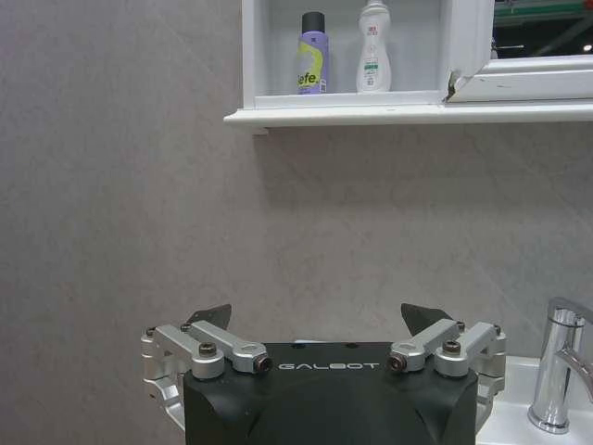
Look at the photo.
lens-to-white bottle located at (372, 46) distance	49.7 cm
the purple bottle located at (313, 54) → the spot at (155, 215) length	40.0 cm
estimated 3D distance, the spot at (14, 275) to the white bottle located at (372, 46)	82.6 cm
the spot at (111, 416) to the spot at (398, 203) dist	73.3 cm
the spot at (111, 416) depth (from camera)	76.0 cm
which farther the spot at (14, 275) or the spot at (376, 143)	The spot at (14, 275)
